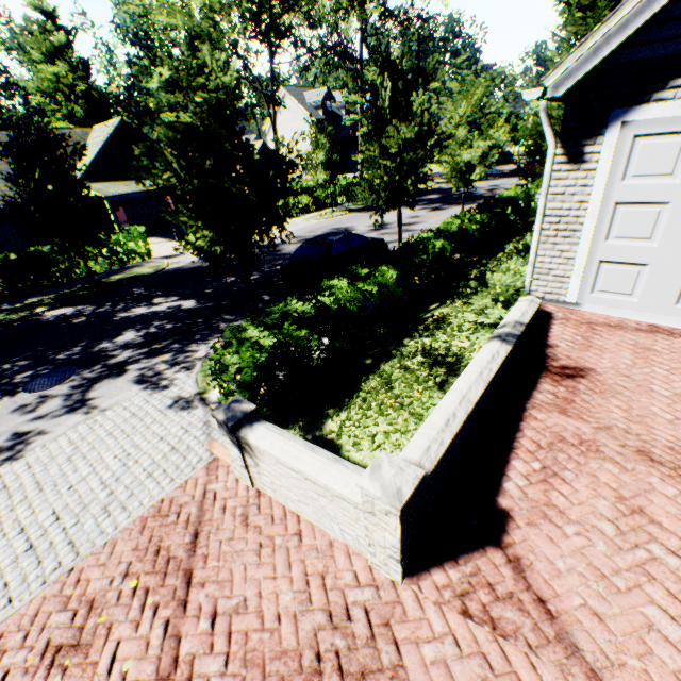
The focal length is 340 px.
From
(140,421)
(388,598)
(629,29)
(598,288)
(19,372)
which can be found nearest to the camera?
(388,598)

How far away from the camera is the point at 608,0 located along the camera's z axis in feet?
45.1

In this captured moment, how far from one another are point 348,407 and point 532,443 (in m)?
2.92

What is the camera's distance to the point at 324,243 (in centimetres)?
1189

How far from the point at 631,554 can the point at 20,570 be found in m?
7.03

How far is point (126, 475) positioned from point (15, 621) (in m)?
2.02

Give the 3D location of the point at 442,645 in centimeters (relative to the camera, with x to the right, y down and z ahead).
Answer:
(86, 259, 289)

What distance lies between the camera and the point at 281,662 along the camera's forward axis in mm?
3049

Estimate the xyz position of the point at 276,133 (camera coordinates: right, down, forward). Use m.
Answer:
(-4.74, -15.23, 25.06)

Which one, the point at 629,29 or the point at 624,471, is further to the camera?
the point at 629,29

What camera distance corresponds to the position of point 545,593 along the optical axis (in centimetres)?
298

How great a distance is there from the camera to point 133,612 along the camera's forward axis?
375cm

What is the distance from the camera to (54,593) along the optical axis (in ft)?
13.7

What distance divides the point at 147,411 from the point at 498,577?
684cm

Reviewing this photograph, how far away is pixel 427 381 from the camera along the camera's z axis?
5.99 m

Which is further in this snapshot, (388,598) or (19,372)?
(19,372)

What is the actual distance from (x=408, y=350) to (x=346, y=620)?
4.91 m

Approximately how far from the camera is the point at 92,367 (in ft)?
29.7

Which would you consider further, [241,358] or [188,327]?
[188,327]

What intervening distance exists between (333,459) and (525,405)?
2.93 metres

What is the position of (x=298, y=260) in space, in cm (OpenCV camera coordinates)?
(-145, -277, 1176)

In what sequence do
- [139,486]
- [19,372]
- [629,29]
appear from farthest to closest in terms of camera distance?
[19,372] → [139,486] → [629,29]

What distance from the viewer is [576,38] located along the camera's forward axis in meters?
14.7
